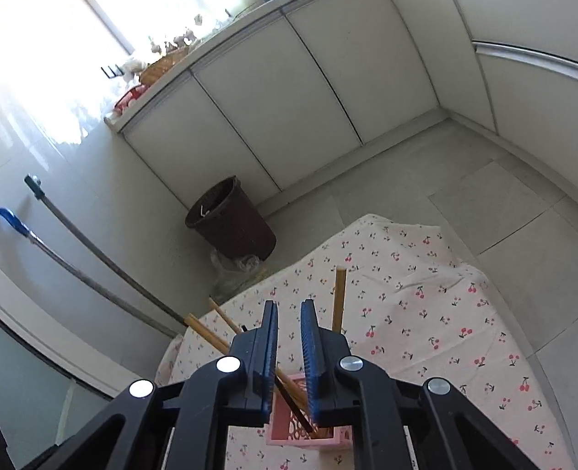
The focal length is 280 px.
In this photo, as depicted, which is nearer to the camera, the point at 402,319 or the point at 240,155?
the point at 402,319

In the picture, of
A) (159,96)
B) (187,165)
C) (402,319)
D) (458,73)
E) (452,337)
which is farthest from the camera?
(187,165)

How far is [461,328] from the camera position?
11.27 inches

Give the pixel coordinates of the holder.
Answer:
(293, 435)

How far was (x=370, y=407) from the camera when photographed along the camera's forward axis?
56 mm

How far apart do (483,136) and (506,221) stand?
47.3 centimetres

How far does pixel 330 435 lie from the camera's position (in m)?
0.218

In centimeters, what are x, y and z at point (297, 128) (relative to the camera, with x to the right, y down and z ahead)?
(3.2, -41.7, 105.3)

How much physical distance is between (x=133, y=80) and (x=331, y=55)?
2.934ft

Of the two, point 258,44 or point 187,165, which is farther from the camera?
point 187,165

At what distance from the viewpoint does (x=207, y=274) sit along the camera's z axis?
1.123 m

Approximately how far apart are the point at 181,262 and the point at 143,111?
0.628 metres

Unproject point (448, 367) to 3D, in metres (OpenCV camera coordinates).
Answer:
(0.185, 0.152, 0.263)

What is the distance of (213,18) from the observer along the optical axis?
1185 mm

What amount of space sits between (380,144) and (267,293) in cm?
89.5

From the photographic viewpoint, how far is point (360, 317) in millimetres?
377

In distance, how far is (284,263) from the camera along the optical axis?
1.017 meters

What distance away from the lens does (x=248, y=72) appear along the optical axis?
2.962 feet
